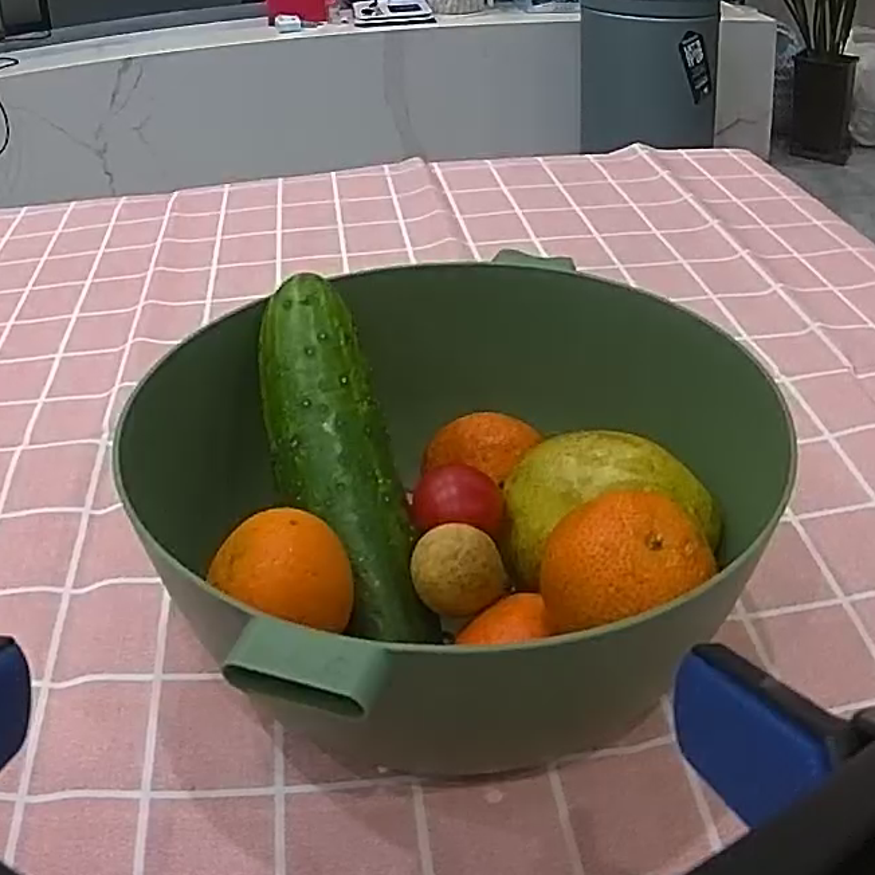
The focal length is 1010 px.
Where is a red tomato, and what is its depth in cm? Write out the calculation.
Location: (459, 497)
Edges: (413, 494), (504, 502)
Apparent span = √((504 − 413)² + (502 − 494)²) = 91 px
Actual span ≈ 2.7 cm
Distance from the camera = focal length × actual span / apparent span = 1010 × 2.7 / 91 = 30.0 cm
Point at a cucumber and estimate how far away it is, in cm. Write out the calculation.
Location: (332, 447)
Edges: (275, 483), (393, 451)
Apparent span = √((393 − 275)² + (483 − 451)²) = 122 px
Actual span ≈ 3.7 cm
Distance from the camera = focal length × actual span / apparent span = 1010 × 3.7 / 122 = 30.6 cm
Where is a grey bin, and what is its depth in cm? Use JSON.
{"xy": [650, 65], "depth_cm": 152.1}
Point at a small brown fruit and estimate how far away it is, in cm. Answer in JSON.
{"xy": [459, 571], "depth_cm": 26.7}
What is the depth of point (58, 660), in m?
0.31
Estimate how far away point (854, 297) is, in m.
0.50
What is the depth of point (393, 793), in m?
0.26
